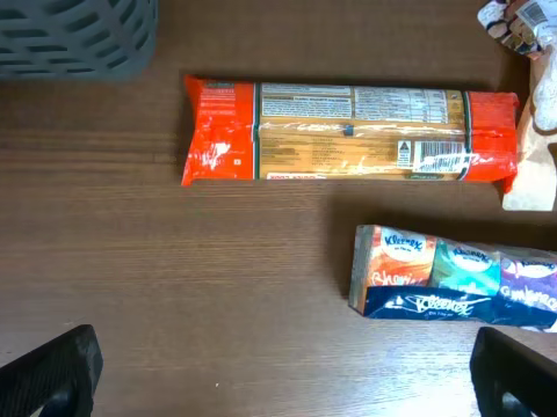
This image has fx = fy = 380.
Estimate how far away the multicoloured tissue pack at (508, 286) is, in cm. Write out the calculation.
Real span: about 6.1 cm
Edge pixels: (504, 324), (513, 249)
Apparent span = sqrt((513 - 504)^2 + (324 - 249)^2) = 76 px
Depth = focal length * real span / apparent span = 380 * 6.1 / 76 = 30.5 cm
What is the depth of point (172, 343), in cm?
33.0
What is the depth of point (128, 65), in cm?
30.0
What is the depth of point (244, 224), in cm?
33.9
